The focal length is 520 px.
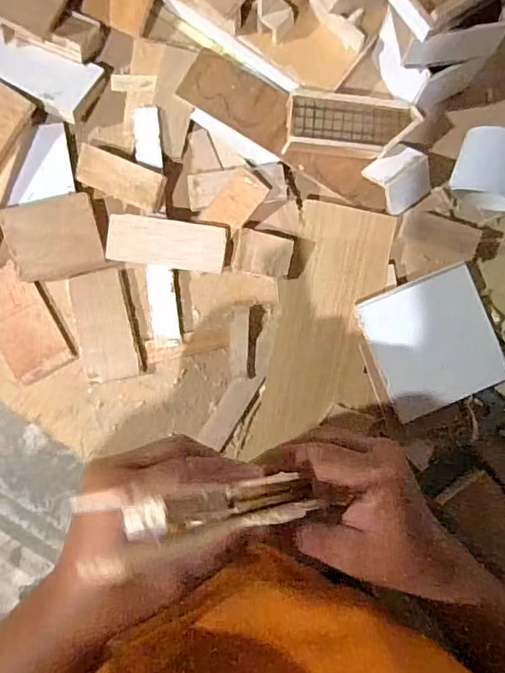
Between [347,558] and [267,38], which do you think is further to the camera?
[267,38]

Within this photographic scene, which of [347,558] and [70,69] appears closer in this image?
[347,558]

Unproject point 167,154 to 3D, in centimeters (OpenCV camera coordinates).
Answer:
(-7.3, -15.4, 44.1)

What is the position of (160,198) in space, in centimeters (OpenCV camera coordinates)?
(-7.5, -11.3, 42.5)

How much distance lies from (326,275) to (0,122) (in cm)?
29.3

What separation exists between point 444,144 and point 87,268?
322 millimetres

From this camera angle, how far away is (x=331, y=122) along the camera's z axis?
424 millimetres

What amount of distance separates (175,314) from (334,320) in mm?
132

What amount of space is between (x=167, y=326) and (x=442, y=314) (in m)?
0.226

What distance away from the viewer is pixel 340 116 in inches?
16.69

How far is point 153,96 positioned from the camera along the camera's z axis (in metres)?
0.441

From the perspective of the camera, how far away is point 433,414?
1.384ft

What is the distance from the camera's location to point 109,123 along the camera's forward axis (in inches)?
17.71

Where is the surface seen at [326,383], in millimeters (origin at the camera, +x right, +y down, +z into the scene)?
(61, 39, 429)

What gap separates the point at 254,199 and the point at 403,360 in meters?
0.176

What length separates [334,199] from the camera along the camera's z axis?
1.448ft

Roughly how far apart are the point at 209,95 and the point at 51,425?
0.309 metres

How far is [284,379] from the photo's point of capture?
430mm

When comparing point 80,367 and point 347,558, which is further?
point 80,367

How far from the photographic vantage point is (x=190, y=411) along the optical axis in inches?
17.11

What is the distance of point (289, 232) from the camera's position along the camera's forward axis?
43.4 cm
